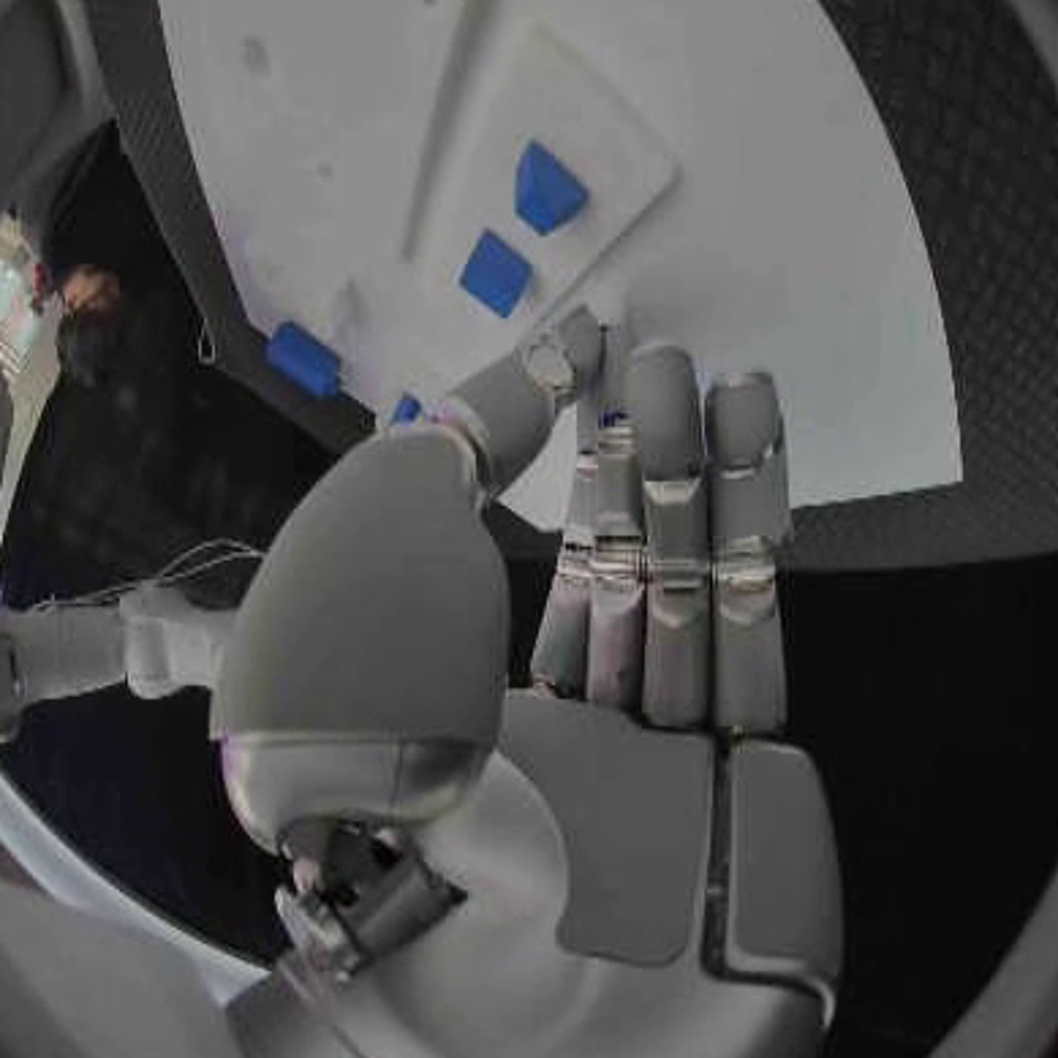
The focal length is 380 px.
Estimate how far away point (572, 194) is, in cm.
9.6
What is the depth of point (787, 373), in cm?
12.4
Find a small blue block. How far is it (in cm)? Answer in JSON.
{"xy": [550, 194], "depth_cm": 9.3}
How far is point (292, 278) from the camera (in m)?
0.21
